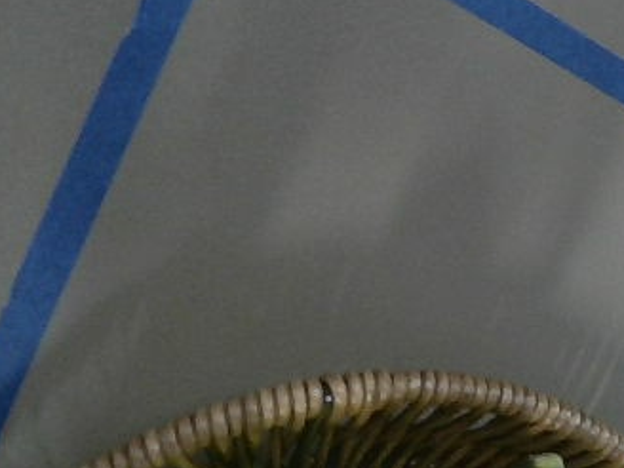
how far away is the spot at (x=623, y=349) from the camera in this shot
0.248 metres

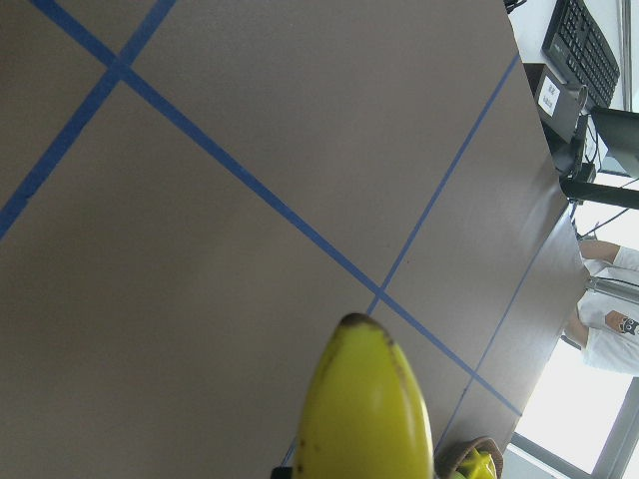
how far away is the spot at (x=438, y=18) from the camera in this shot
0.515 metres

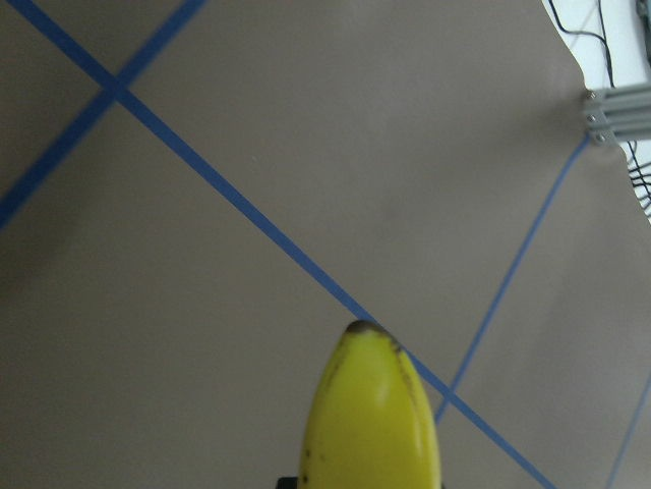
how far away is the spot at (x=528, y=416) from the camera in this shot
0.580 metres

